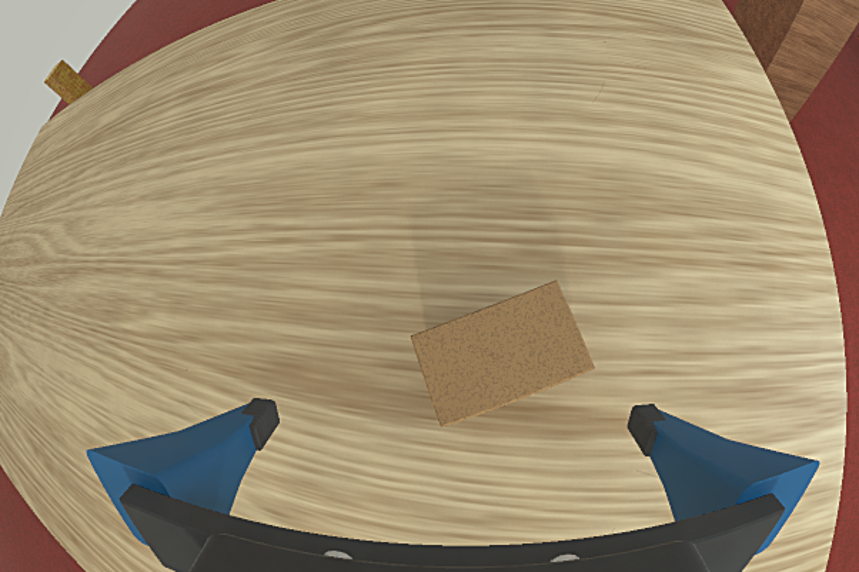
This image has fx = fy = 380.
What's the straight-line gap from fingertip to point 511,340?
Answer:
6.2 centimetres
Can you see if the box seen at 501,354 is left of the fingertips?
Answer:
nope
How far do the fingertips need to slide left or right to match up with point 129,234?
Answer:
left by 31.2 centimetres
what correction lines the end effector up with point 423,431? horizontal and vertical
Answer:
left by 1.6 centimetres, down by 5.9 centimetres
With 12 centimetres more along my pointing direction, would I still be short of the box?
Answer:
nope
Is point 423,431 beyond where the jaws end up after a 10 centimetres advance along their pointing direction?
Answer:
nope
